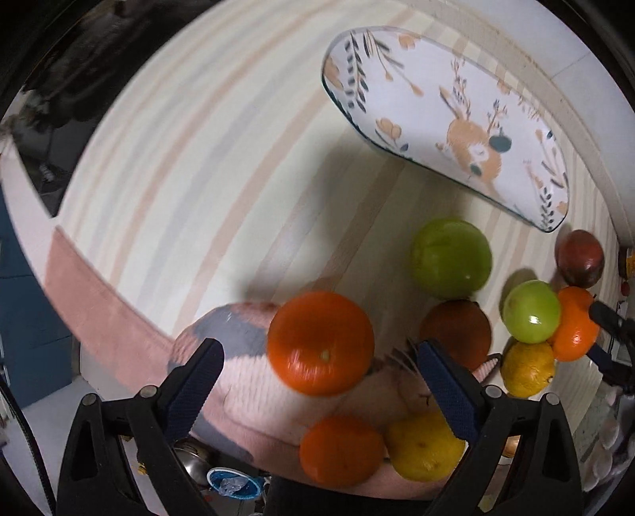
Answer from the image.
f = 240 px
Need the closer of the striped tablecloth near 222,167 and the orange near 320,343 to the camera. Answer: The orange
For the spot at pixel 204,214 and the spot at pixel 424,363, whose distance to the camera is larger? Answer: The spot at pixel 204,214
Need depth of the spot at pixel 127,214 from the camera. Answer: 5.8 in
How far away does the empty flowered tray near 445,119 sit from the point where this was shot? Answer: 5.9 in
